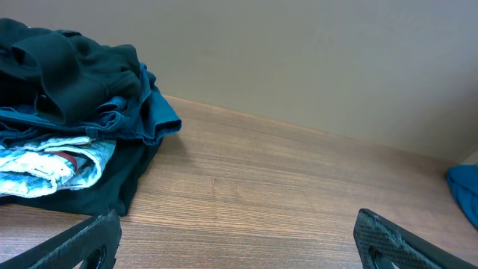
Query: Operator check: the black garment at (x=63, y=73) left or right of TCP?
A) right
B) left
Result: B) left
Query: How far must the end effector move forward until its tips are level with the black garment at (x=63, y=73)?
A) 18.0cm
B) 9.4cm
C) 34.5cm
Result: A) 18.0cm
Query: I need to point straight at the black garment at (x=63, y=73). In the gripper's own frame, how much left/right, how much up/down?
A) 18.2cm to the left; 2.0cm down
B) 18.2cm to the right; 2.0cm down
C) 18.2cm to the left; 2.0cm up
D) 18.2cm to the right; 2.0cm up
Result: C) 18.2cm to the left; 2.0cm up
